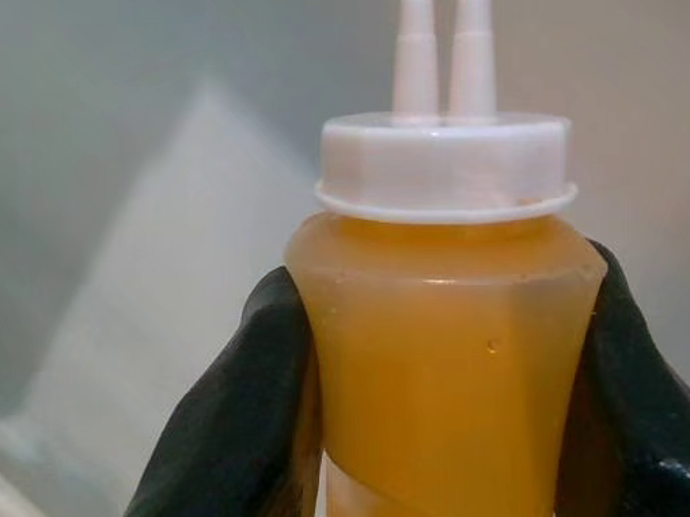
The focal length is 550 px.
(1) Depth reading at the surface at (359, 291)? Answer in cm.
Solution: 6.4 centimetres.
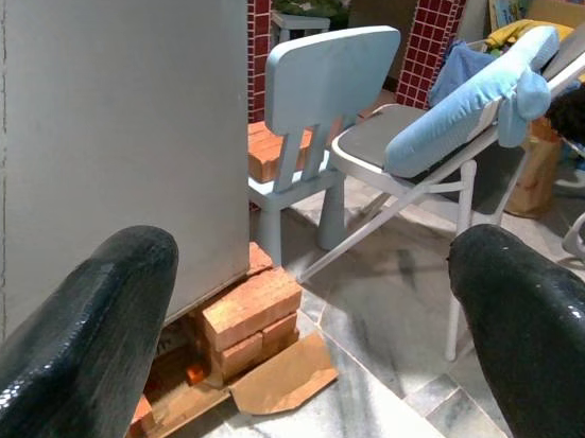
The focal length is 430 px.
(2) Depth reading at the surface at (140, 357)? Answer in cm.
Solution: 8.3 centimetres.
